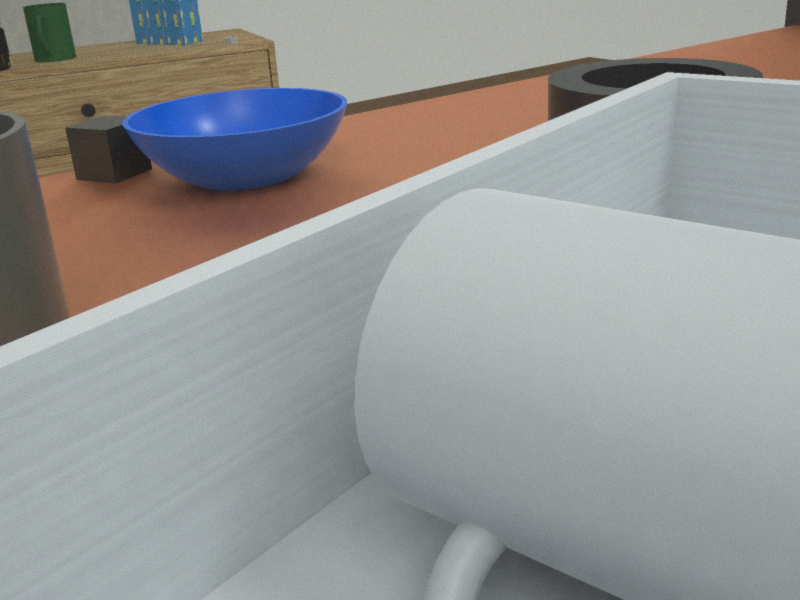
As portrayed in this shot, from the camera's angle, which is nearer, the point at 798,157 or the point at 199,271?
the point at 199,271

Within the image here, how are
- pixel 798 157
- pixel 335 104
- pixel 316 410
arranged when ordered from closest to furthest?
pixel 316 410 < pixel 798 157 < pixel 335 104

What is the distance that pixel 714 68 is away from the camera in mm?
495

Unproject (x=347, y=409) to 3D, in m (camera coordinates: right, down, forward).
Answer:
(-0.013, 0.028, 0.225)

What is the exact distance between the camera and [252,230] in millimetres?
438

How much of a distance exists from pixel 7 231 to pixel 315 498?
0.125 metres

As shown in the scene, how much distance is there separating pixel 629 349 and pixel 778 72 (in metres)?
0.659

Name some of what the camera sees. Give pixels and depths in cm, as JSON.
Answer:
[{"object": "block", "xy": [105, 151], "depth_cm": 52.6}]

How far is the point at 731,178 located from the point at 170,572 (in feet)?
0.835

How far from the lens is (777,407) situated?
5.05 inches

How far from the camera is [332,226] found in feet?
0.677

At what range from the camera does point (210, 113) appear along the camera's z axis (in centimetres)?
56.6

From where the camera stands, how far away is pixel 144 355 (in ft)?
0.565

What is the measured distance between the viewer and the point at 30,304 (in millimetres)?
275

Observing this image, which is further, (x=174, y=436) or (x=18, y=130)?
(x=18, y=130)

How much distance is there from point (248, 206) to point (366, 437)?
0.316m

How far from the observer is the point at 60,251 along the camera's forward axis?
0.428 m

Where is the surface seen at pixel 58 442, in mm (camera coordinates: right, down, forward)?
(-62, 26, 161)
